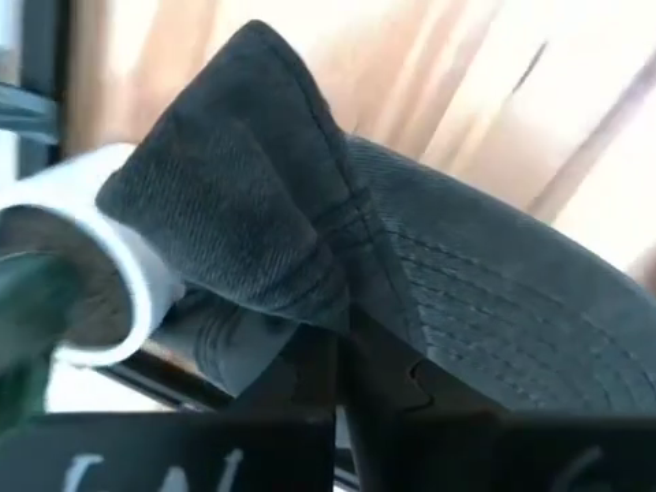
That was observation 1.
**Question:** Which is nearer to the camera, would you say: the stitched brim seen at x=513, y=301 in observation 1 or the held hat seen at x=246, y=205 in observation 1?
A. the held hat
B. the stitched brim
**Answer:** A

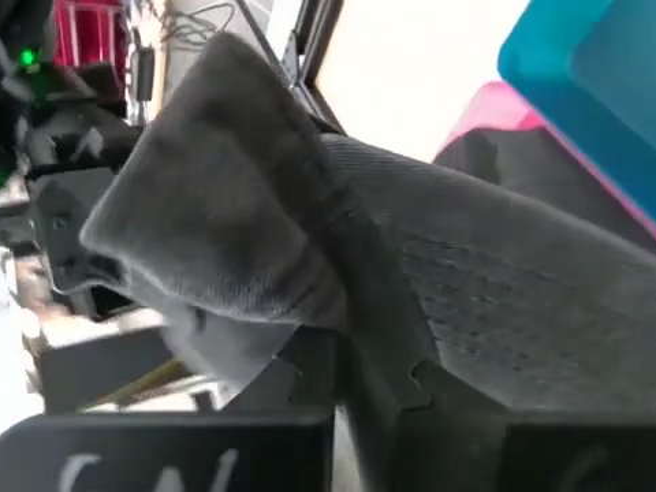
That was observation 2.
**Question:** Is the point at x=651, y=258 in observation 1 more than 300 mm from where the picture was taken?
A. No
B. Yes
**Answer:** A

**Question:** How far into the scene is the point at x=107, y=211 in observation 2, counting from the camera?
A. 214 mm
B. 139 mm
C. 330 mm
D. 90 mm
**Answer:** D

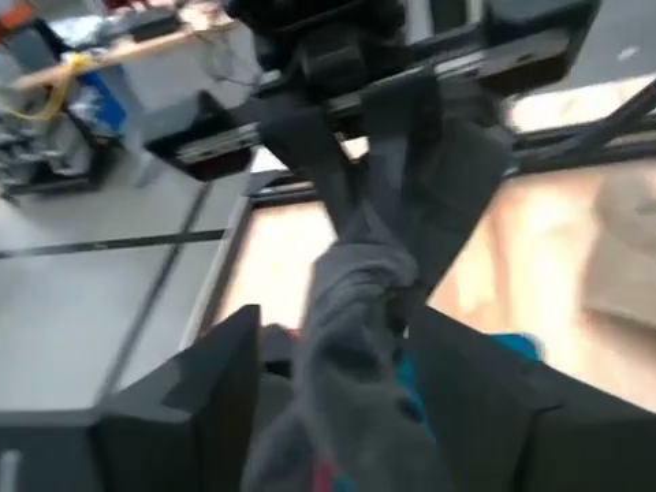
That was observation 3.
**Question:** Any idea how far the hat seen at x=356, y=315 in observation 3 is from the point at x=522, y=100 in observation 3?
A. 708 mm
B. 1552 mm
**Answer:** A

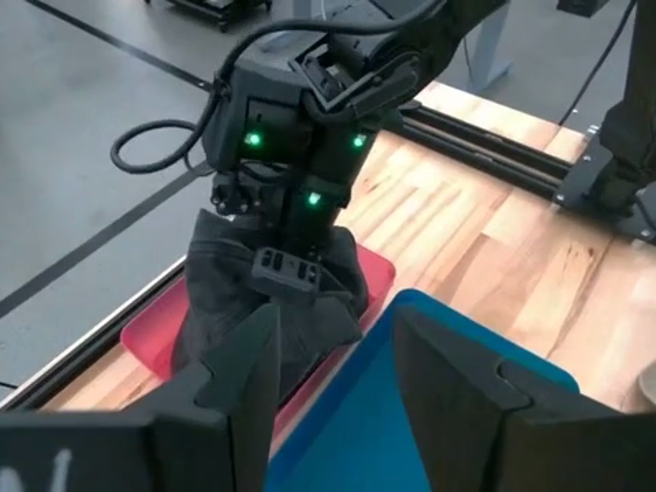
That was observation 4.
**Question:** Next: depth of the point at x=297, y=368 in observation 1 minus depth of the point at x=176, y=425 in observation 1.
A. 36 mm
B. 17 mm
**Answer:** A

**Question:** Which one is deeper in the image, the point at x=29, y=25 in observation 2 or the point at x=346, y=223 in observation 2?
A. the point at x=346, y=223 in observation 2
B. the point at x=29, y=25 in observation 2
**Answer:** B

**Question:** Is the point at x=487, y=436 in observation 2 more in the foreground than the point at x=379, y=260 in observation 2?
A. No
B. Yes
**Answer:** B

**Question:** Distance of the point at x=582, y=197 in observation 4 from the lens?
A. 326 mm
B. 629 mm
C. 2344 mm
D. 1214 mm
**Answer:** B

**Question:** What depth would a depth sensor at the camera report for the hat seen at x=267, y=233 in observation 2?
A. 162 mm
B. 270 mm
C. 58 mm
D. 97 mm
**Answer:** D

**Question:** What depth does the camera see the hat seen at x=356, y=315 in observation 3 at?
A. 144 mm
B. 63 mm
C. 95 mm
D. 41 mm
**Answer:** A

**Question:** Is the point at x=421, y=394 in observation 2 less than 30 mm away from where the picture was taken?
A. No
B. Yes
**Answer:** A

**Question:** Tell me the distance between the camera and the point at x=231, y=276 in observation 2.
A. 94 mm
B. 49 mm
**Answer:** A

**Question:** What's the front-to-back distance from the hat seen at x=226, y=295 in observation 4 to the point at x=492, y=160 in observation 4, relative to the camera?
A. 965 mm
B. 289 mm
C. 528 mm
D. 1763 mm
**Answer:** B

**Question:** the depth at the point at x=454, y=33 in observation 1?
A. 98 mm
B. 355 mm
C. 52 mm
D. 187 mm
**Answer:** D

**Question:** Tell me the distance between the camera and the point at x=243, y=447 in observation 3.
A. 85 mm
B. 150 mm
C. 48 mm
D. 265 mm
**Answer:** A

